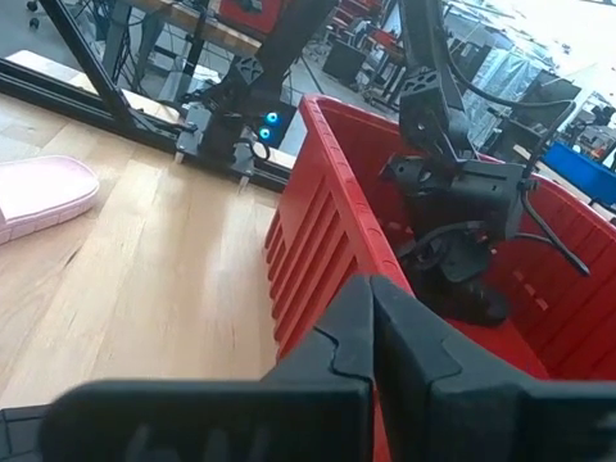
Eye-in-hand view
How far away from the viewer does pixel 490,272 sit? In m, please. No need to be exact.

0.7 m

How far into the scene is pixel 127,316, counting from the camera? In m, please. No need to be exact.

0.4 m

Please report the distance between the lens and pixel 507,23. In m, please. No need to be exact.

5.0 m

